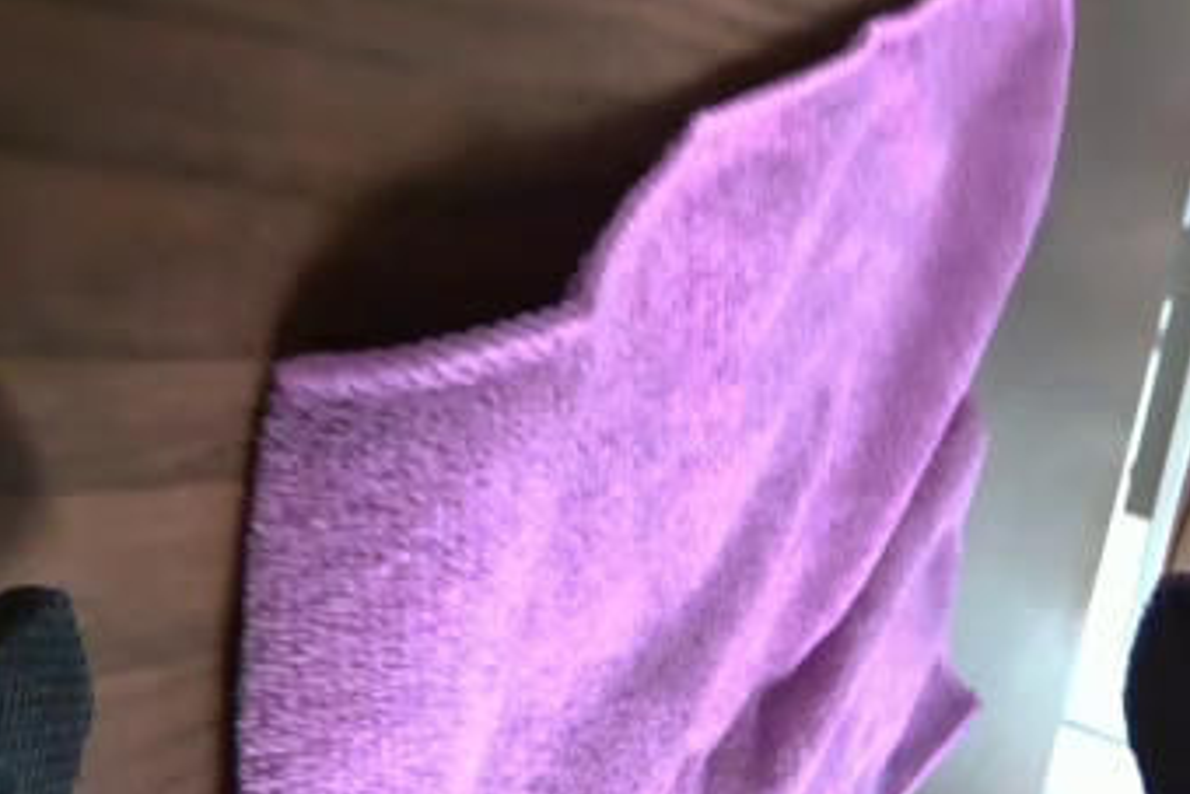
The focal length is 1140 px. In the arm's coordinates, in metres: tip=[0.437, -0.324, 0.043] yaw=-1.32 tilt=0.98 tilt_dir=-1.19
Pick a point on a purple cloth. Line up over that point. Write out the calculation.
Purple cloth: at (614, 498)
Going straight down, the gripper lands at: (202, 458)
Offset right in the image ≈ 0.070 m
Offset up in the image ≈ -0.040 m
Image right, in the arm's axes = (cos(yaw), sin(yaw)) = (cos(-1.32), sin(-1.32)) = (0.248, -0.969)
Image up, in the arm's axes = (-sin(yaw), cos(yaw)) = (0.969, 0.248)
Move = offset right × image right + offset up × image up = 0.070 × (0.248, -0.969) + (-0.040) × (0.969, 0.248) = (-0.021, -0.078) m
Goal = tip + move = (0.437, -0.324) + (-0.021, -0.078) = (0.416, -0.402) m
Distance to move = √((-0.021)² + (-0.078)²) = 0.081 m
Lined up to begin with (within 0.02 m)? 0.081 ≥ 0.02, so no
